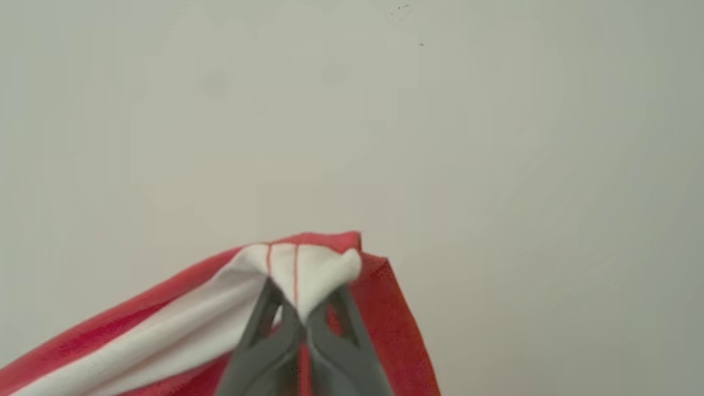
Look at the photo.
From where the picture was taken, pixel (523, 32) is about 37.6 cm away.
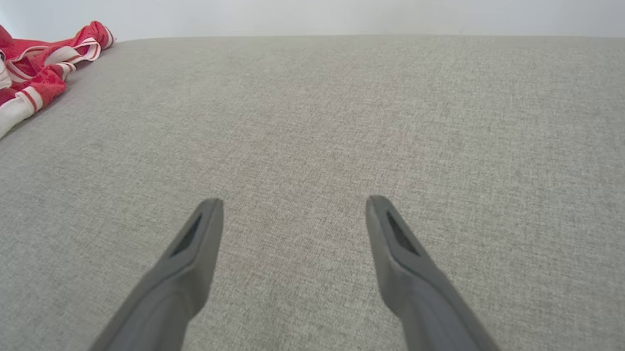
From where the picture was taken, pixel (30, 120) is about 33.2 cm away.
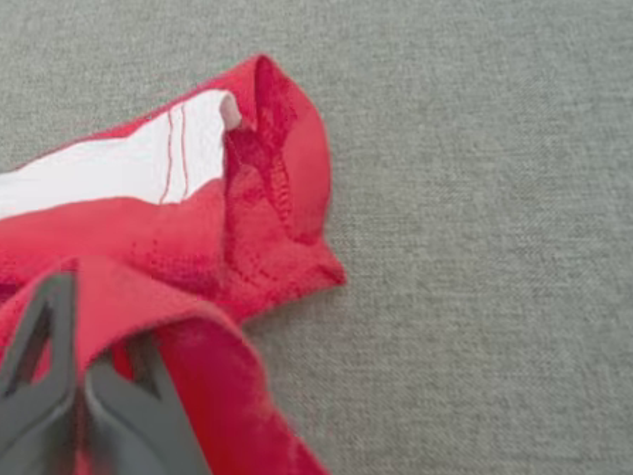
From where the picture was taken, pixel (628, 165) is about 20.1 cm away.
